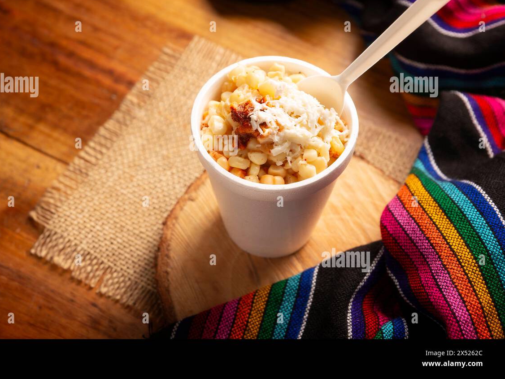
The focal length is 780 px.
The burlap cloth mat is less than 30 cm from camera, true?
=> no
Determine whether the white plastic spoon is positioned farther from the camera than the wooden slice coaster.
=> no
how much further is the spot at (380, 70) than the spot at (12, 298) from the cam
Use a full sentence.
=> With the spot at (12, 298) set to zero depth, the spot at (380, 70) sits at 9.1 cm.
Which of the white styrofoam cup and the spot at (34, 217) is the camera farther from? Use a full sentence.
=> Of the white styrofoam cup and the spot at (34, 217), the more remote from the camera is the spot at (34, 217).
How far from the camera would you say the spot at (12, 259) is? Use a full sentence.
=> The distance from the camera to the spot at (12, 259) is 54.5 cm.
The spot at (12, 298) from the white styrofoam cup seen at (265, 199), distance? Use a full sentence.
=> The estimated distance from the white styrofoam cup seen at (265, 199) to the spot at (12, 298) is 20.9 cm.
